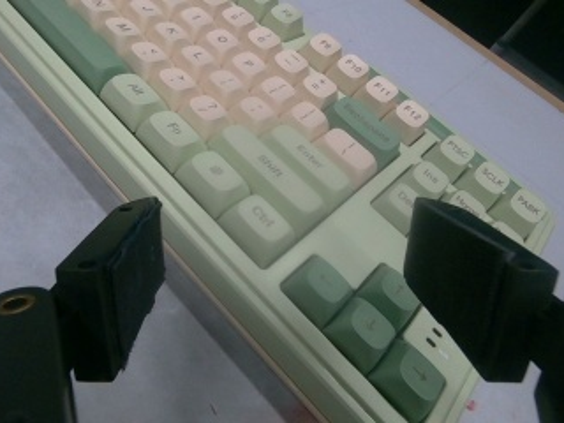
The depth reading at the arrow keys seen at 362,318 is 0.120 m.
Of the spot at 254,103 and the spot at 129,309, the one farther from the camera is the spot at 254,103.
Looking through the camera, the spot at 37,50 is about 0.147 m away.
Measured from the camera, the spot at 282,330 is 0.118 m away.
